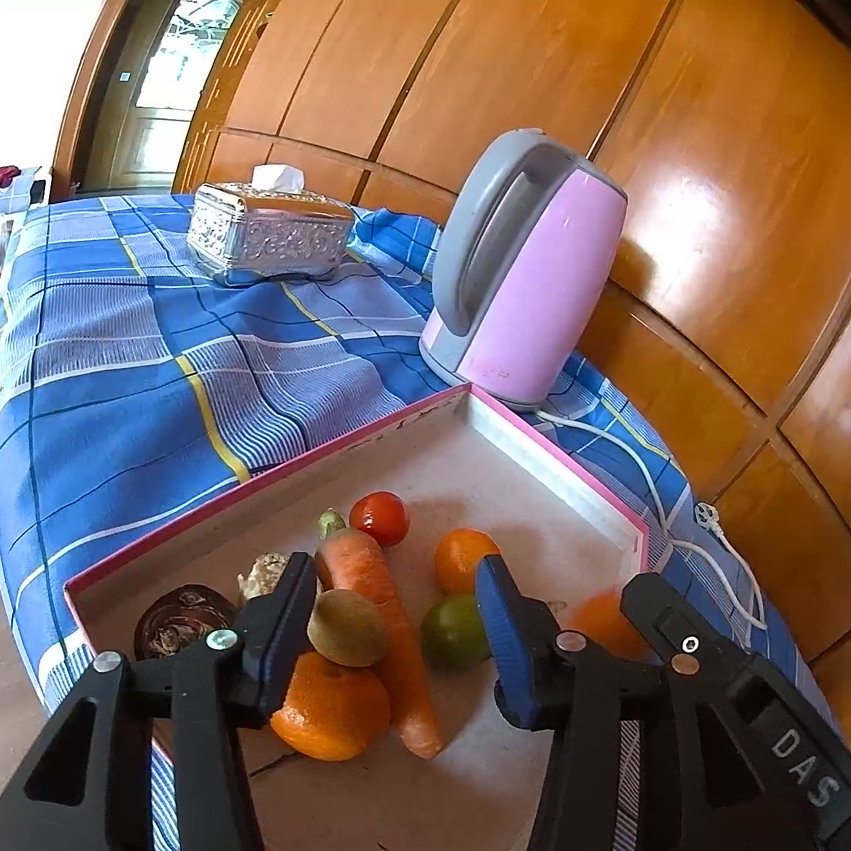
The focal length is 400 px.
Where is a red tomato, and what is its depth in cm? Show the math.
Position in the image: (381, 515)
Edge pixels: (357, 501), (406, 532)
Size in the image = √((406 - 357)² + (532 - 501)²) = 58 px
Physical size ≈ 2.7 cm
Depth = focal length × physical size / size in the image = 400 × 2.7 / 58 = 18.6 cm
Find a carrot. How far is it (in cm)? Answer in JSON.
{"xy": [352, 562], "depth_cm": 15.1}
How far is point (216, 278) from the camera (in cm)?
37.0
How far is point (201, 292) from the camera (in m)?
0.336
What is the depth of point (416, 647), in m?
0.138
